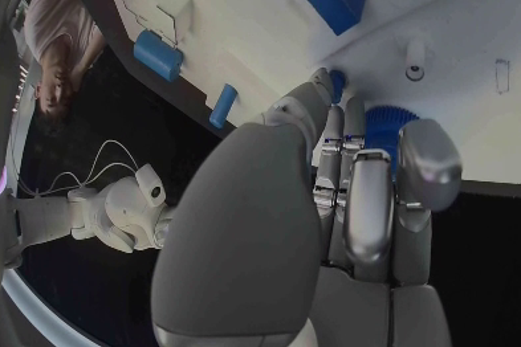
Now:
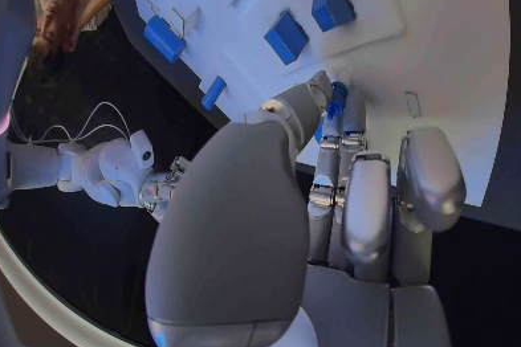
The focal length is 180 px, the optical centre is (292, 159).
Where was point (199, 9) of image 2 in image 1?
[192, 2]
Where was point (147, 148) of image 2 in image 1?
[156, 184]
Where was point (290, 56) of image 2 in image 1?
[350, 16]
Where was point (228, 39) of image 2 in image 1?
[234, 30]
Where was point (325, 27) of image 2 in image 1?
out of view
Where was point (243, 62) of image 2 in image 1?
[257, 59]
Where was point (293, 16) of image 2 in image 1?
out of view
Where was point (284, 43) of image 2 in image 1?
out of view
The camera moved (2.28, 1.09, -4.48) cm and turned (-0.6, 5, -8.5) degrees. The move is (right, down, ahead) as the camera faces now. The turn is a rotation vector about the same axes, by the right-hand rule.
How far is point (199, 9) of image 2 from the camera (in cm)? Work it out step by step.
In image 1: (192, 2)
Lens distortion: too large to triangulate
Estimated depth ≈ 14.2 cm
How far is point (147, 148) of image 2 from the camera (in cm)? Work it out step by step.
In image 1: (156, 184)
Lens distortion: too large to triangulate
Estimated depth ≈ 25.8 cm
